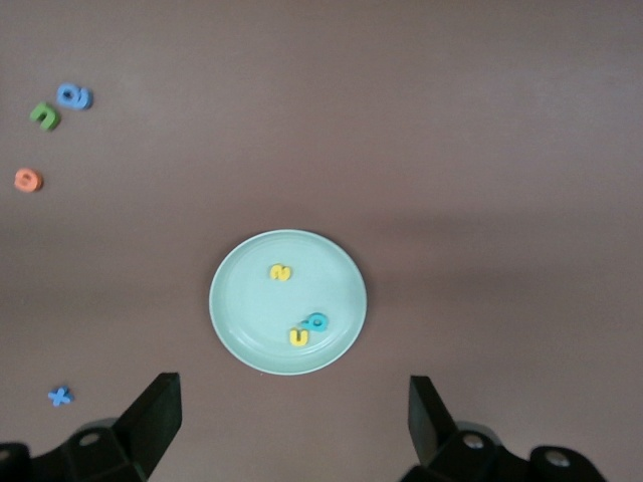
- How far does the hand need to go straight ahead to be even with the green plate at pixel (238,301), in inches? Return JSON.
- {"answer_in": 13.6}
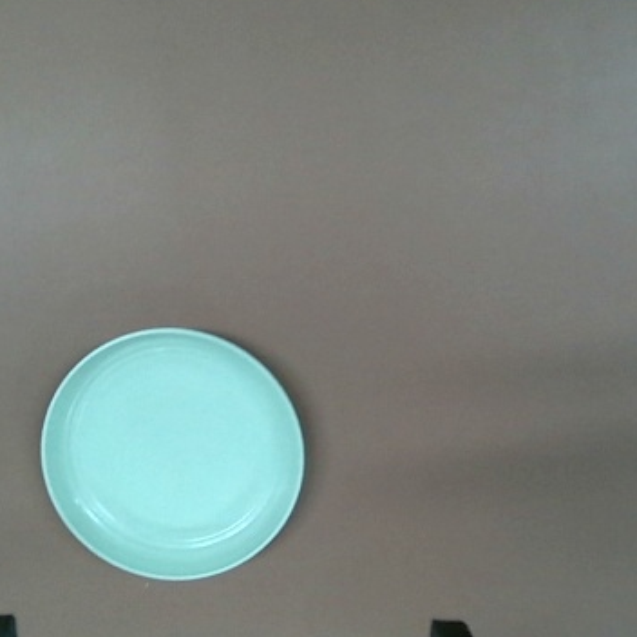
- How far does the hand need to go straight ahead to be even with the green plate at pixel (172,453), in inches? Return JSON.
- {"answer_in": 15.2}
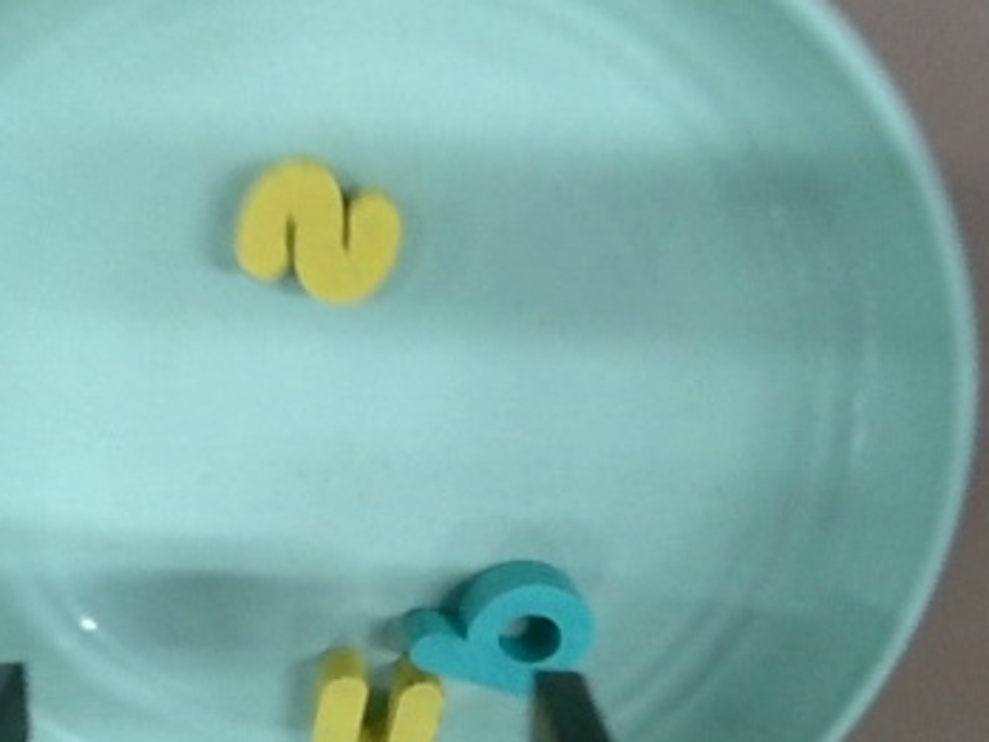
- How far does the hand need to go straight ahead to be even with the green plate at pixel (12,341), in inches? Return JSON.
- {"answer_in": 0.9}
